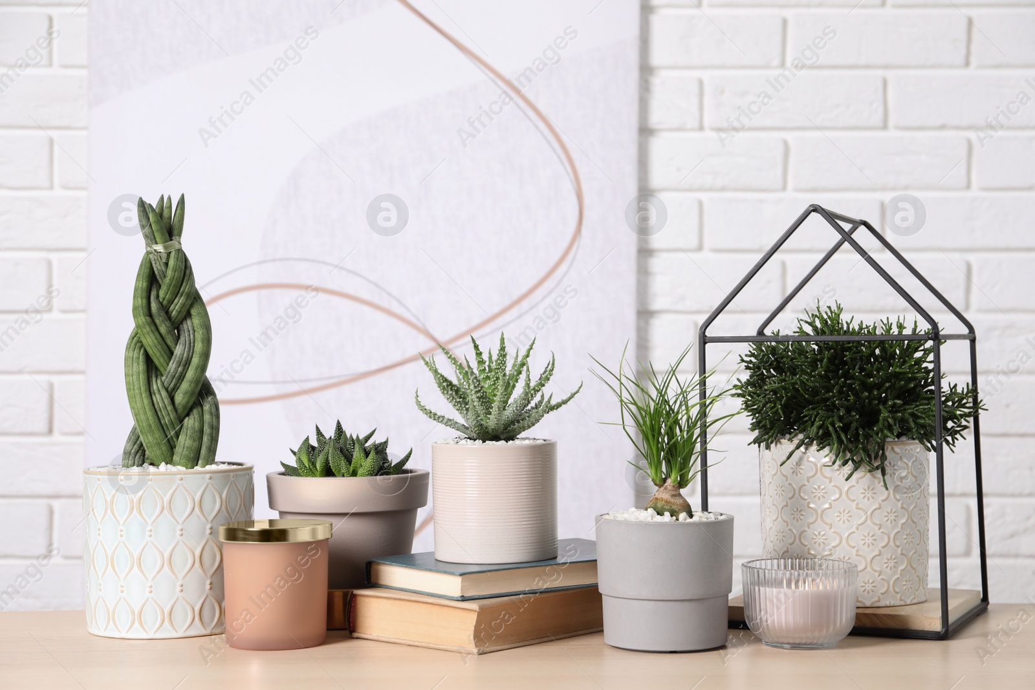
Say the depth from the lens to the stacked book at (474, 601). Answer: The depth is 978 mm.
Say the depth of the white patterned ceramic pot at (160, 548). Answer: The depth is 1008 mm.
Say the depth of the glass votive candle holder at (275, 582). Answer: The depth is 982 mm.
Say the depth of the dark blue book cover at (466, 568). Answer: The depth is 994 mm.
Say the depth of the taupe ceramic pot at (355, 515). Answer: The depth is 1064 mm.
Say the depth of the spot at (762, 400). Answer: The depth is 1046 mm.
